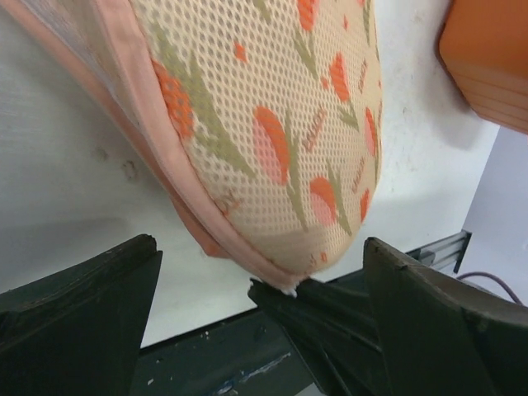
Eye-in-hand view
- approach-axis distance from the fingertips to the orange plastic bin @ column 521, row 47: 19.5 centimeters.
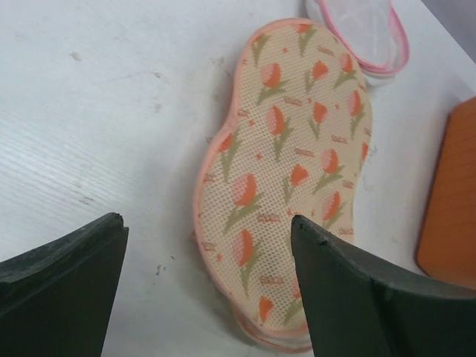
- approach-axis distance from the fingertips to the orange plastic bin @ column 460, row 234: 12.6 centimeters.
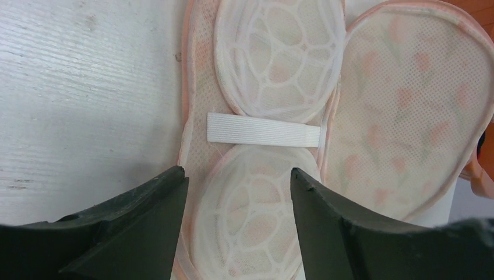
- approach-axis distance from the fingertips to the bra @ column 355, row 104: 13.7 centimeters.
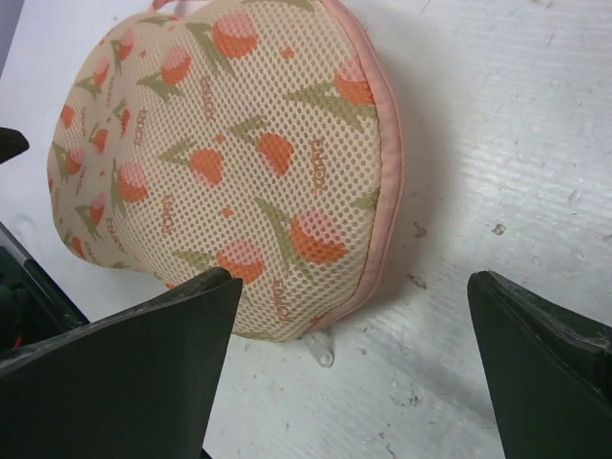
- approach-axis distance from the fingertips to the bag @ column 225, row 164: 7.5 centimeters.
